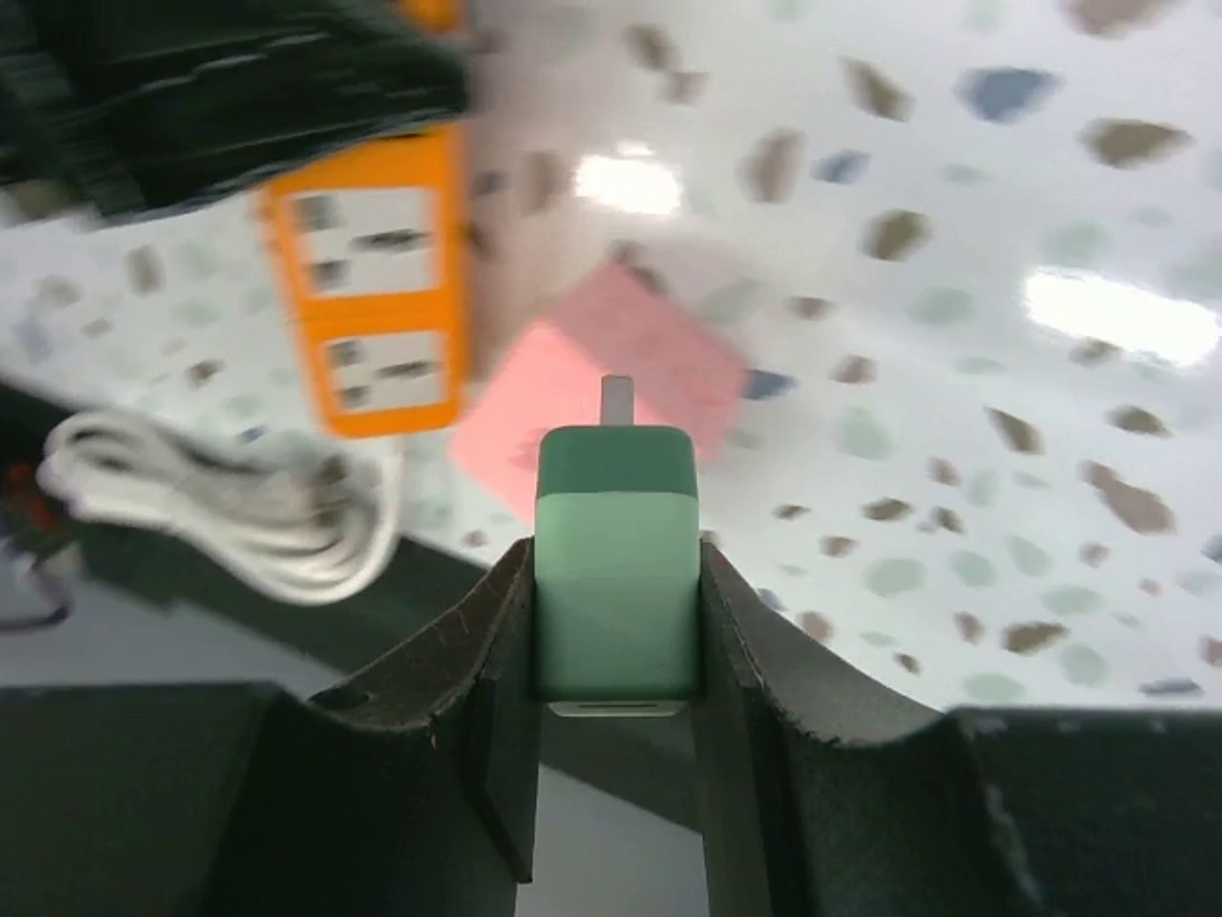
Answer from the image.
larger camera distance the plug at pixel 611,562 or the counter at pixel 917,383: counter
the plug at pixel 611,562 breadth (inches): 1.1
